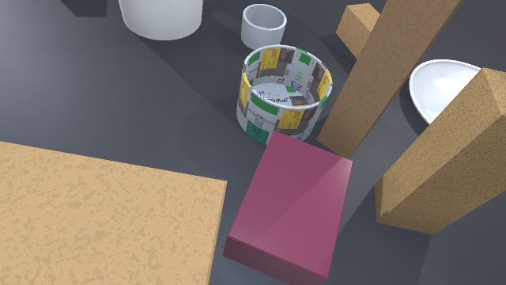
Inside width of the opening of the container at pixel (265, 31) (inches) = 1.6
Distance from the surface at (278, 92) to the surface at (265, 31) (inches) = 2.7
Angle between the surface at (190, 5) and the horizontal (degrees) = 87
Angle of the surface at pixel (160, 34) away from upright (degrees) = 3
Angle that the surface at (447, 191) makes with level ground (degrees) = 90
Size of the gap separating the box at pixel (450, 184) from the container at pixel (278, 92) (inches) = 2.7
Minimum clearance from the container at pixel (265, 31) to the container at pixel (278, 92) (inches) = 2.0
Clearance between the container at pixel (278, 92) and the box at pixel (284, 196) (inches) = 0.5
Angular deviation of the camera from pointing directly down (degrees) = 37
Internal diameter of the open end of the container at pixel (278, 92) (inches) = 2.7
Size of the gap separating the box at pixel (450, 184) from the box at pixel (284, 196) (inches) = 1.3
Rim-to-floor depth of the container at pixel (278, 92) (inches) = 1.7
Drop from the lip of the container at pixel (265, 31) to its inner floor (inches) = 1.0
